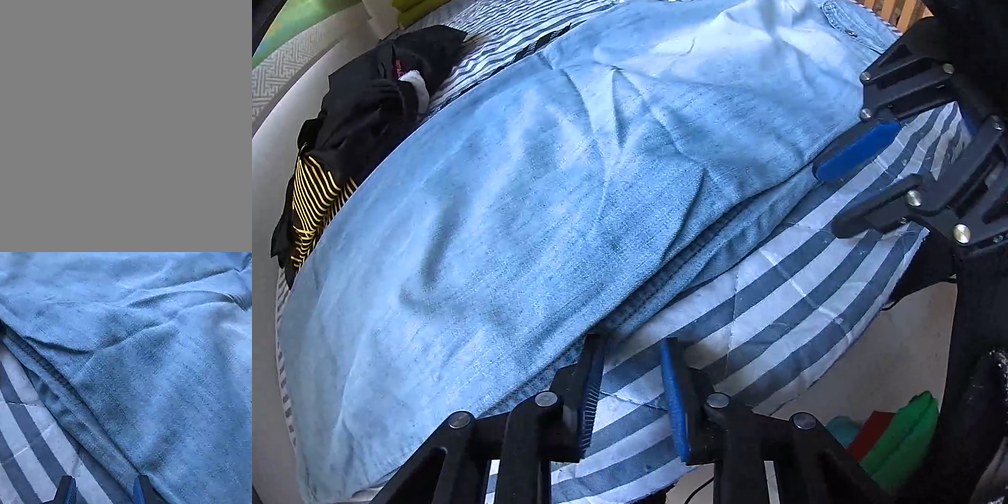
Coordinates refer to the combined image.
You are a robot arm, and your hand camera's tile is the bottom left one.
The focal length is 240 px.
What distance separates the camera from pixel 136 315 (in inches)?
6.29

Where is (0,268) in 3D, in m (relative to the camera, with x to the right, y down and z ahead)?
(-0.118, -0.113, 0.201)

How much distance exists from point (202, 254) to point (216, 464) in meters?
0.193

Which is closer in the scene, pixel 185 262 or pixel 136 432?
pixel 136 432

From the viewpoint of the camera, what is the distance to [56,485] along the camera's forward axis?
4.95 inches

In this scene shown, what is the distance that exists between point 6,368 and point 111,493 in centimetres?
11.3

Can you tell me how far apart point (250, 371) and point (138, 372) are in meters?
0.074

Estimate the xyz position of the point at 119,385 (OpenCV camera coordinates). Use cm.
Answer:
(-0.4, 0.4, 14.2)

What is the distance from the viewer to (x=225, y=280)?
0.197 metres

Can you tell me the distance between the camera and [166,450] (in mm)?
126

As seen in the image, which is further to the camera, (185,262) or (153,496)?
(185,262)

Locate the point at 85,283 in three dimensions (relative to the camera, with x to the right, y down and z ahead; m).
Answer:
(-0.031, -0.078, 0.187)

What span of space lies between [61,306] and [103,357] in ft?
0.190

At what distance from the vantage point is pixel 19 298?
0.177m

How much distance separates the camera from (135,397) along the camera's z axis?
140 millimetres

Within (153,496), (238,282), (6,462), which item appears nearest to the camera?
(153,496)

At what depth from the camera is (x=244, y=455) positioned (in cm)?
12.4

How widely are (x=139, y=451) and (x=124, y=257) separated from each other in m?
0.168

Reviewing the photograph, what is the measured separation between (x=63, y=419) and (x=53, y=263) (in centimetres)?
14.8

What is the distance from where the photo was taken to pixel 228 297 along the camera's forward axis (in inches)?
7.05

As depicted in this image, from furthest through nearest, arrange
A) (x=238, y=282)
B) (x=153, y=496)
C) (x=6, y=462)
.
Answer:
1. (x=238, y=282)
2. (x=6, y=462)
3. (x=153, y=496)

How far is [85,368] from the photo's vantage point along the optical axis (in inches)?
5.67

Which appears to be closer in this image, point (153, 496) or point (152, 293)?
point (153, 496)
